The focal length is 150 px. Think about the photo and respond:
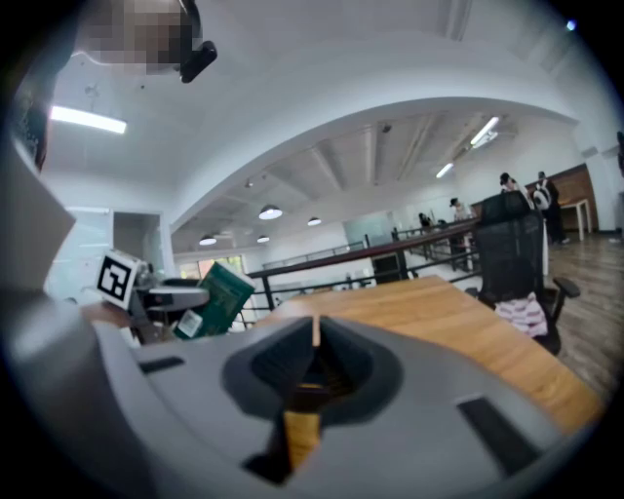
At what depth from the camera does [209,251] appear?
5.17 m

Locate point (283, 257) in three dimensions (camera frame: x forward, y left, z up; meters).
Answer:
(7.164, 1.642, -0.606)

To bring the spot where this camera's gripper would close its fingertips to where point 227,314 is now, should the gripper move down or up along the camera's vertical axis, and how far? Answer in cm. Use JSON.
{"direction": "down", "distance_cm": 6.3}

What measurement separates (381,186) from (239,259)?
7.11 metres

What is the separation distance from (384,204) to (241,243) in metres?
6.39

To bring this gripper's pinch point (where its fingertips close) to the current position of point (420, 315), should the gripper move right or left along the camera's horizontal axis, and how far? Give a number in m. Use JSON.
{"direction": "right", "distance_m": 0.385}

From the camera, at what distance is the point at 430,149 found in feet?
11.31

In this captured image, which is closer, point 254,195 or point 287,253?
point 254,195

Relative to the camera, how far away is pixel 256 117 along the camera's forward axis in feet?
4.49

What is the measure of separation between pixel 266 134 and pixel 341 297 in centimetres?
169.5

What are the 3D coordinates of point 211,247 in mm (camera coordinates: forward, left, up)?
(5263, 4306, -61)

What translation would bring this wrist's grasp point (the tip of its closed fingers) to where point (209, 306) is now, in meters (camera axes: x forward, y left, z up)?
(0.092, 0.168, -0.047)

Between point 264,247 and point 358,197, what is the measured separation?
522.4cm

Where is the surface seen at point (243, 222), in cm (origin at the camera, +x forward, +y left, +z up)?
(621.8, 331.4, 104.0)

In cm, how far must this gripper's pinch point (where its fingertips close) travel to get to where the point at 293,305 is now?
86.0

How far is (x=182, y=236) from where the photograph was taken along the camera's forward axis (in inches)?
177.75

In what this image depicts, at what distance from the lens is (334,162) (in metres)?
4.27

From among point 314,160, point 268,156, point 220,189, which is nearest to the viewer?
point 268,156

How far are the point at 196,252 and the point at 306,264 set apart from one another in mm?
5800

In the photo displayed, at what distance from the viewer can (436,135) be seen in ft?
9.17

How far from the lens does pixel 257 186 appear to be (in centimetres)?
445.0

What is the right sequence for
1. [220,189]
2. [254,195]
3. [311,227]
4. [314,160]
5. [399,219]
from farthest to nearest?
[311,227] > [399,219] > [254,195] > [314,160] > [220,189]

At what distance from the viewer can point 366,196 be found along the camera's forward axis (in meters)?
6.01

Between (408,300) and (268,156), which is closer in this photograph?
(408,300)

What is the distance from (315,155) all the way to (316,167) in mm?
580

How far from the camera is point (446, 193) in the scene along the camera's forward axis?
4861 millimetres

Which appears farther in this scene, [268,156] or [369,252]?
[268,156]
